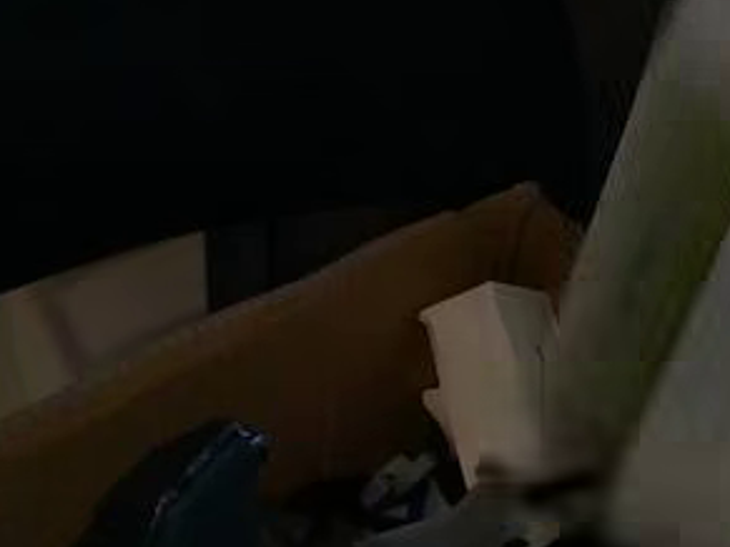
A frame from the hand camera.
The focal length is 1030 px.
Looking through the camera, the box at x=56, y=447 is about 387 mm away.
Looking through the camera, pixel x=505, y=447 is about 461 mm away.
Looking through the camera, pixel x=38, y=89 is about 448 mm away.
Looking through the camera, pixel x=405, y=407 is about 521 mm away.
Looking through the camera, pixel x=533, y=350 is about 485 mm away.
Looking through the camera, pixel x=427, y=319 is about 491 mm away.
